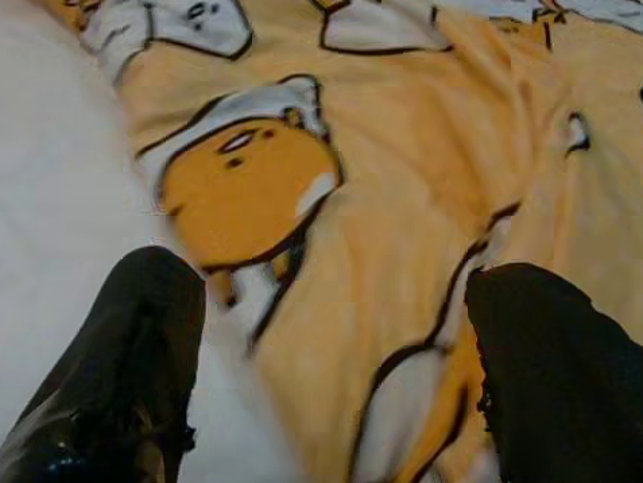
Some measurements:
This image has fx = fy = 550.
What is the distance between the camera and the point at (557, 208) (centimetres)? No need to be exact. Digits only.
29
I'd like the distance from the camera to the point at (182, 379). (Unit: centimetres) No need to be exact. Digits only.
8
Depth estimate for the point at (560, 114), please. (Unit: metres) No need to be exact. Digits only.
0.33
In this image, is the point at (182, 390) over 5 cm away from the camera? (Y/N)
Y
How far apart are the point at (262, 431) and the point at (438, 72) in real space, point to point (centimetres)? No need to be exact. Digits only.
28
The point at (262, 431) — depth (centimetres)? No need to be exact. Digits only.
28
